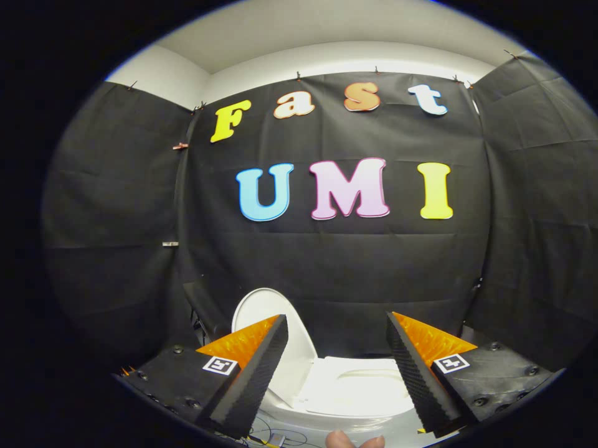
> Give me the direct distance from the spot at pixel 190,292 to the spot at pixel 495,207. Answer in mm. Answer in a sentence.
The estimated distance from the spot at pixel 495,207 to the spot at pixel 190,292 is 2017 millimetres.
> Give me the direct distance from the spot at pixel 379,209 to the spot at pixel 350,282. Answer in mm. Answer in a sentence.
The estimated distance from the spot at pixel 350,282 to the spot at pixel 379,209 is 453 millimetres.
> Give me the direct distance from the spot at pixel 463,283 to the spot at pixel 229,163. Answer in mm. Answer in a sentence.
The estimated distance from the spot at pixel 229,163 to the spot at pixel 463,283 is 1580 millimetres.
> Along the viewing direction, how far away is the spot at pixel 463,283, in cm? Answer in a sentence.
From where the picture was taken, the spot at pixel 463,283 is about 76.3 centimetres away.
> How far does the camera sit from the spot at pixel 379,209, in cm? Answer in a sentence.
The camera sees the spot at pixel 379,209 at a depth of 89.7 centimetres.
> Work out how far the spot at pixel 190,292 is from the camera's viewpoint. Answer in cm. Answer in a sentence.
The spot at pixel 190,292 appears at a camera distance of 123.6 centimetres.
